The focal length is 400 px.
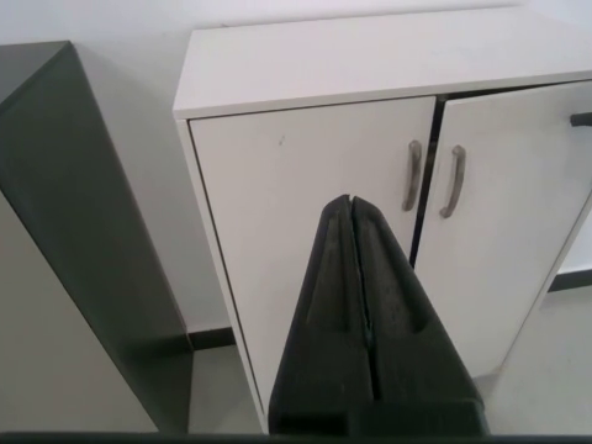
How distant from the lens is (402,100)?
0.399 meters

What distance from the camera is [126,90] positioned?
0.645 metres

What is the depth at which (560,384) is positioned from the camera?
95.8 cm

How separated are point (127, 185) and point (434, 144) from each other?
535 millimetres

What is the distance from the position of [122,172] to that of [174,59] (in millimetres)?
217

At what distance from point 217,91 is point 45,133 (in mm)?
229

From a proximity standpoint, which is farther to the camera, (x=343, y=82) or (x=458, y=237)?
(x=458, y=237)

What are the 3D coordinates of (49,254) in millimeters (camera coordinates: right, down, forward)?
(-272, 36, 468)

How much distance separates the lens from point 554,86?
1.351 ft

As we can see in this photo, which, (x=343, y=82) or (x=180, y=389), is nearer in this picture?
(x=343, y=82)

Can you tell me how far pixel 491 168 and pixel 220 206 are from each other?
0.315 metres

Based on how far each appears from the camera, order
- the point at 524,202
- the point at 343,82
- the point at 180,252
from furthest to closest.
the point at 180,252, the point at 524,202, the point at 343,82

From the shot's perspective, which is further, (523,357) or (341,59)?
(523,357)

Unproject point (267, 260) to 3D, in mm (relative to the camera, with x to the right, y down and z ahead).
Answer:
(-36, 48, 515)

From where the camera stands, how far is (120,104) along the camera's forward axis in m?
0.658

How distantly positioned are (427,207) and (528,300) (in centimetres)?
31.9

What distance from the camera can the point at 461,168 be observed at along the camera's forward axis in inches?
17.84

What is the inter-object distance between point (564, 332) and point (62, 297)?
114.6 cm

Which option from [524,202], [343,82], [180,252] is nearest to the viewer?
[343,82]

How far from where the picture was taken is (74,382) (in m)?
0.638

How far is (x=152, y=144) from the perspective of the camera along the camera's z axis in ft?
2.317

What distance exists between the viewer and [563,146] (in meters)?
0.463

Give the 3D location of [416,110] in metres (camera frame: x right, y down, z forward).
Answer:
(0.121, -0.113, 0.409)
